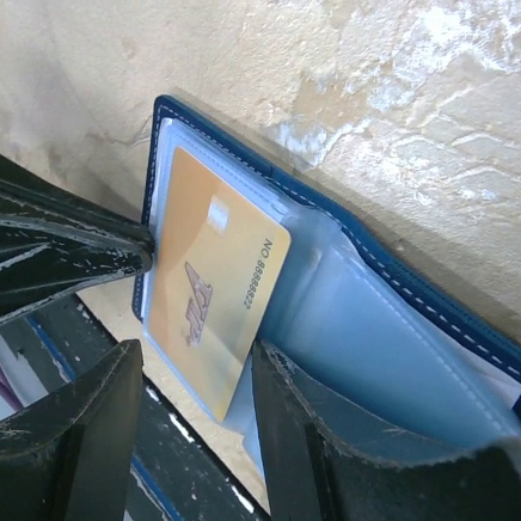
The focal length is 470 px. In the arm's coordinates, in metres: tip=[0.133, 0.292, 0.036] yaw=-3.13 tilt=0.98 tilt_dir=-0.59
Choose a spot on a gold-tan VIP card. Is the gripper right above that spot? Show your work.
Gold-tan VIP card: at (221, 251)
Going straight down, the gripper lands at: (225, 338)
Offset right in the picture: about -0.002 m
Offset up in the picture: about 0.030 m
Picture right, in the arm's axes = (cos(yaw), sin(yaw)) = (cos(-3.13), sin(-3.13)) = (-1.000, -0.012)
Picture up, in the arm's axes = (-sin(yaw), cos(yaw)) = (0.012, -1.000)
Move = offset right * picture right + offset up * picture up = -0.002 * (-1.000, -0.012) + 0.030 * (0.012, -1.000) = (0.002, -0.030) m
New position = tip + move = (0.133, 0.292) + (0.002, -0.030) = (0.135, 0.262) m
Distance to move = sqrt(0.002^2 + (-0.030)^2) = 0.030 m
Lined up (within 0.02 m)? 0.030 >= 0.02, so no
